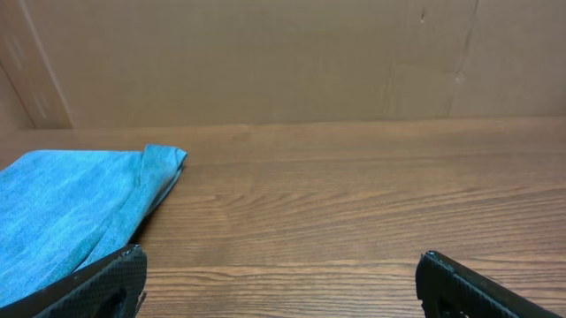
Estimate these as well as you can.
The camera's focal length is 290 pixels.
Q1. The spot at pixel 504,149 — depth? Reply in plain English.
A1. The depth of the spot at pixel 504,149 is 503 mm.

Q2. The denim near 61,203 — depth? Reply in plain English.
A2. The depth of the denim near 61,203 is 349 mm.

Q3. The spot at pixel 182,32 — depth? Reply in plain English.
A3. The depth of the spot at pixel 182,32 is 531 mm.

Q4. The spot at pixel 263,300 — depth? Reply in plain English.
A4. The depth of the spot at pixel 263,300 is 266 mm.

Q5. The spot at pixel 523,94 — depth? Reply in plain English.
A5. The depth of the spot at pixel 523,94 is 610 mm.

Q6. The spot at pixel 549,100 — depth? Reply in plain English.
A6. The depth of the spot at pixel 549,100 is 618 mm.

